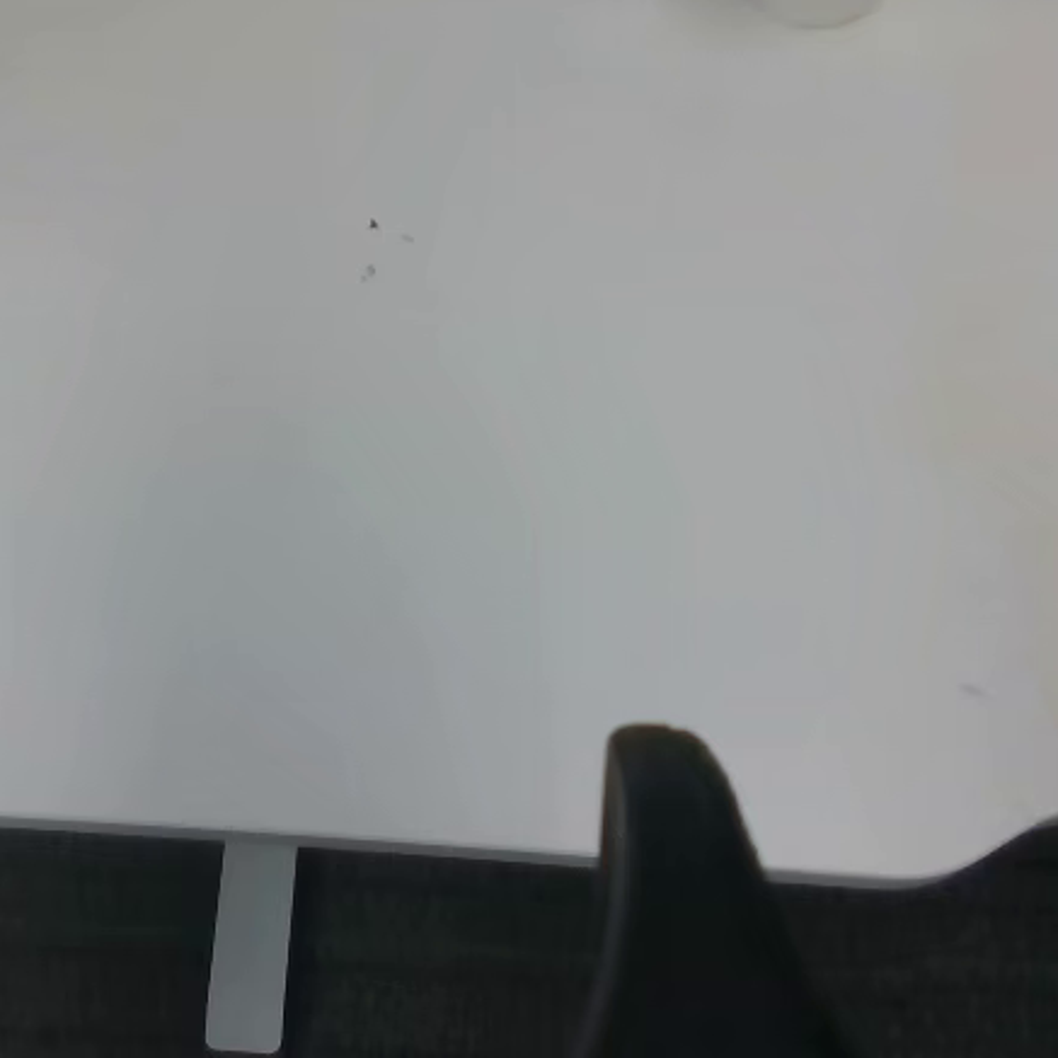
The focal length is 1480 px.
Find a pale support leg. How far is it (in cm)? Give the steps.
Pixel: (248, 979)
Opposite edges: (215, 944), (287, 950)
Size in the image = sqrt((287 - 215)**2 + (950 - 944)**2) = 72 px
Real size ~ 6.4 cm
Depth = focal length * real size / size in the image = 1480 * 6.4 / 72 = 131.6 cm
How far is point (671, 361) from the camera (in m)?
0.545
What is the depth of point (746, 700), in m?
0.488
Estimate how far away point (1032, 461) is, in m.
0.522
